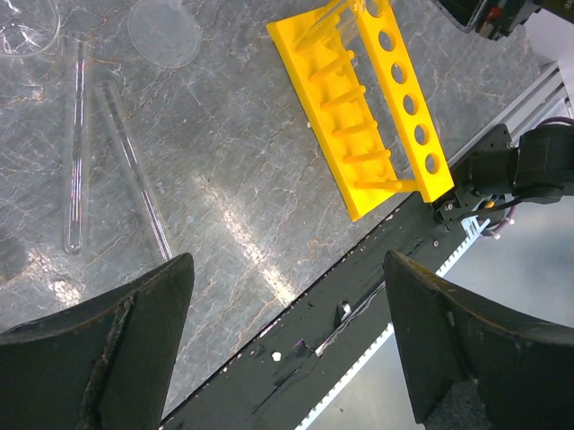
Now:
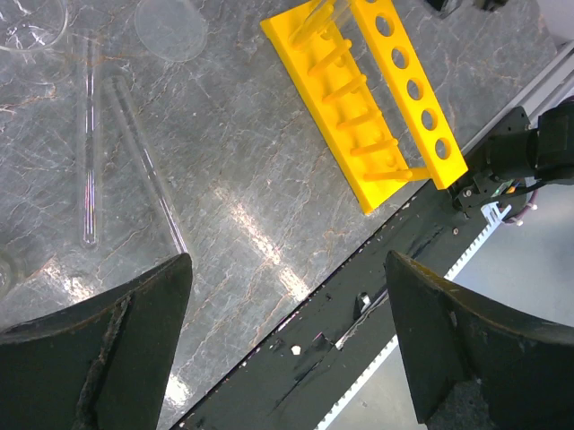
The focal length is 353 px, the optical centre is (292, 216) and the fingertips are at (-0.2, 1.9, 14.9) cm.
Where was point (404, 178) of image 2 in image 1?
[393, 189]
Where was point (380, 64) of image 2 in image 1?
[380, 77]
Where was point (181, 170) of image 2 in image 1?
[169, 177]
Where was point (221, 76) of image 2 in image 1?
[214, 84]
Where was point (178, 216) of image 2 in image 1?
[164, 223]
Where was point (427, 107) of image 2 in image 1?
[420, 123]
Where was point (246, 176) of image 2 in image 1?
[234, 185]
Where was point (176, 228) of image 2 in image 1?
[162, 234]
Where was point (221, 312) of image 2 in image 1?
[204, 318]
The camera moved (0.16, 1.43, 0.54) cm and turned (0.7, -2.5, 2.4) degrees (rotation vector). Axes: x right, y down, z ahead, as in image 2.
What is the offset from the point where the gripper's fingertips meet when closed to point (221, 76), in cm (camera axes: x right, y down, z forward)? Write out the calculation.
In image 1: (214, 84)
Lens distortion: small
With the camera's turn undone = (214, 84) rotated by (-0.7, 2.5, -2.4) degrees = (225, 93)
Shift in y = 93 - 76 = 17 px
Pixels from centre = 93 - 216 = -123 px
Depth = (focal length * move down - pixels from centre * move ahead) / shift = (353 * 1.43 - (-123) * 0.54) / 17 = (504.79 - (-66.42)) / 17 = 571.21 / 17 = 33.6 cm
Right of the camera = (x - centre x) * depth / focal length = (221 - 292) * 33.6 / 353 = -6.8 cm
Down from the camera = (y - centre y) * depth / focal length = (76 - 216) * 33.6 / 353 = -13.3 cm
Offset = (right, down, depth) - fingertips = (-6.8, -13.3, 33.6) - (-0.2, 1.9, 14.9) = (-6.6, -15.2, 18.7) cm
Would the fingertips close on that exact spot? no
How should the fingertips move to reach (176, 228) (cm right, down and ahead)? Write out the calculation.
In image 1: (162, 234)
Lens distortion: small
With the camera's turn undone = (162, 234) rotated by (-0.7, 2.5, -2.4) degrees = (180, 243)
Shift in y = 243 - 228 = 15 px
Pixels from centre = 243 - 216 = 27 px
Depth = (focal length * move down - pixels from centre * move ahead) / shift = (353 * 1.43 - 27 * 0.54) / 15 = (504.79 - 14.58) / 15 = 490.21 / 15 = 32.7 cm
Right of the camera = (x - centre x) * depth / focal length = (176 - 292) * 32.7 / 353 = -10.7 cm
Down from the camera = (y - centre y) * depth / focal length = (228 - 216) * 32.7 / 353 = 1.1 cm
Offset = (right, down, depth) - fingertips = (-10.7, 1.1, 32.7) - (-0.2, 1.9, 14.9) = (-10.5, -0.8, 17.8) cm
Would the fingertips close on that exact spot? no
